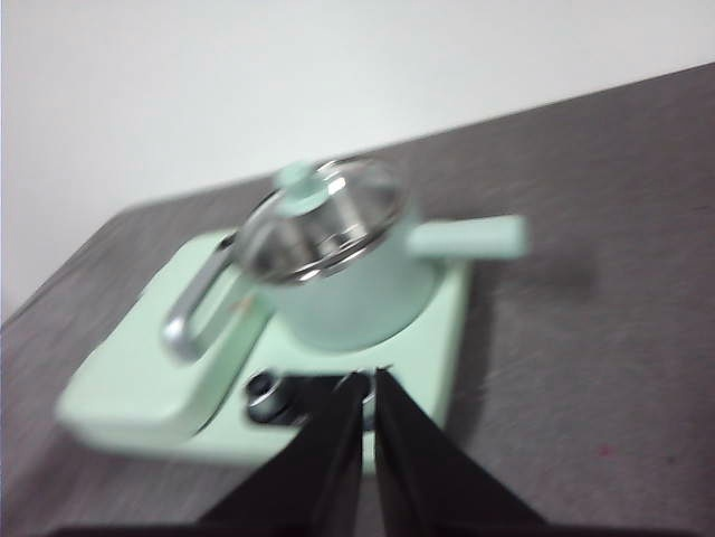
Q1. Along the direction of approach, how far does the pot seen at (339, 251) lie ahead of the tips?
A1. About 23.3 cm.

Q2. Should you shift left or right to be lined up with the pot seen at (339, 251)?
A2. Left.

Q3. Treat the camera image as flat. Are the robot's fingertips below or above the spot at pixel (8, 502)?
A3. Above.

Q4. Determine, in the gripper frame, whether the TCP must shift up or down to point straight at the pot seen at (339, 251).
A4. Down.

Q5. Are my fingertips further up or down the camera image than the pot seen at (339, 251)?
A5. Down.

